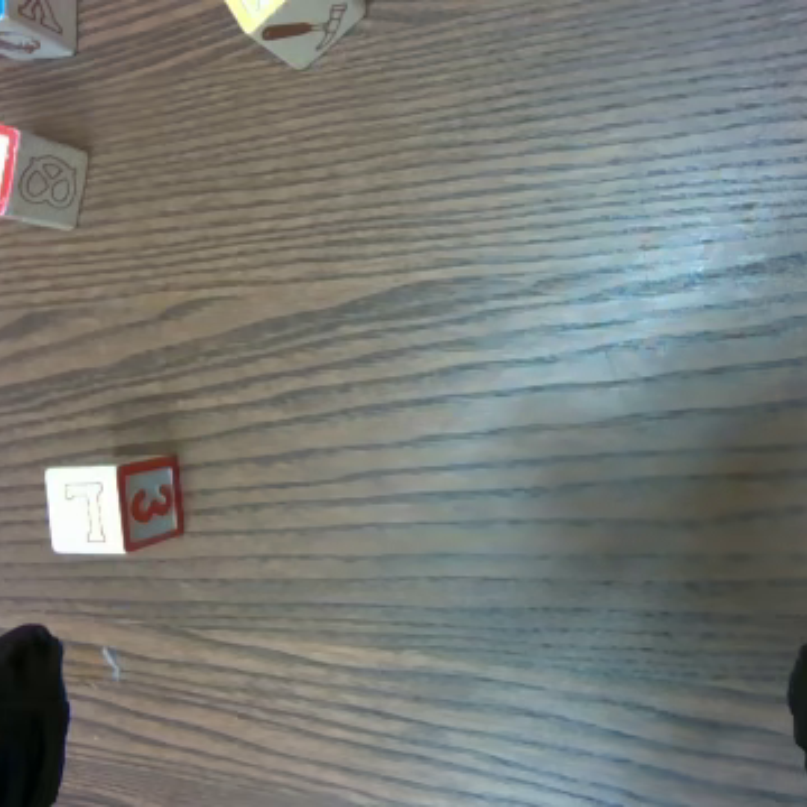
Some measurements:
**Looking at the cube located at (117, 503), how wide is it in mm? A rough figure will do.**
about 29 mm

